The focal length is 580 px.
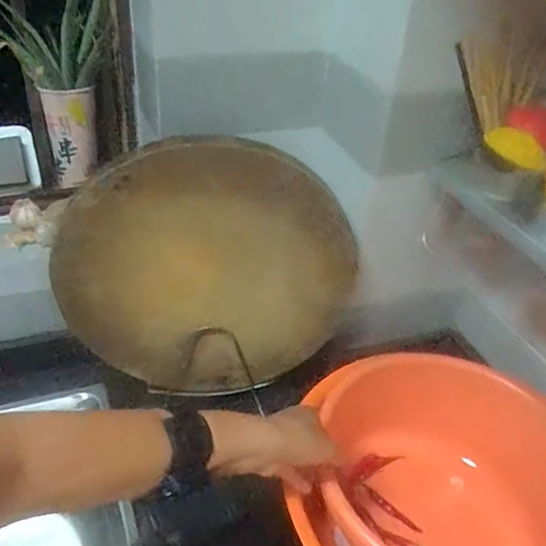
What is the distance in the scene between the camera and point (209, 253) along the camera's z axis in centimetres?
72.0

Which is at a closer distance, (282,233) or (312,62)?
(282,233)

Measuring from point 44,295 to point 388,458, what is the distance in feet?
1.66

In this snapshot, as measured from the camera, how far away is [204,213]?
0.68 m

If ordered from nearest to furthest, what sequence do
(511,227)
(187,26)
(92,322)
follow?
1. (511,227)
2. (92,322)
3. (187,26)

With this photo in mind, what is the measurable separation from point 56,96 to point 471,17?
0.58 meters

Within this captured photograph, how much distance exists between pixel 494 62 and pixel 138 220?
1.393ft

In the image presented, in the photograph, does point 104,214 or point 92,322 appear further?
point 92,322

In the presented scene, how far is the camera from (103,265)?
70.2cm

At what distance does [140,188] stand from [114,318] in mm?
189

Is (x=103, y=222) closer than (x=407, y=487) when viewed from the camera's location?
Yes

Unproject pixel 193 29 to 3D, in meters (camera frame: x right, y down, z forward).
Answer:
(-0.116, -0.357, 0.851)

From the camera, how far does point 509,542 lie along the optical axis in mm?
720

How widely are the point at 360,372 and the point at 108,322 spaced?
0.32 meters

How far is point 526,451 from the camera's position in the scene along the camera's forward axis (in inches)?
28.31

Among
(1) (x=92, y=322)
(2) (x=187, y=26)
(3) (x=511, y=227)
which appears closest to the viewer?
(3) (x=511, y=227)

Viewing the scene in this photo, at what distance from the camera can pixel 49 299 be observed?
0.78 meters

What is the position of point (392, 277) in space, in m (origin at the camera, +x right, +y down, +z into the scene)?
(0.177, 0.007, 0.873)

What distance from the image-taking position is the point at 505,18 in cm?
60.8

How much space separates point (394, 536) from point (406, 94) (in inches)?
20.02

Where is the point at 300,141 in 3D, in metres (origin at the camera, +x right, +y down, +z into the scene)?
(0.038, -0.185, 0.823)

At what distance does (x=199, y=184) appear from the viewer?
65.2 centimetres

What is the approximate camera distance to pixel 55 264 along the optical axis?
2.251 ft
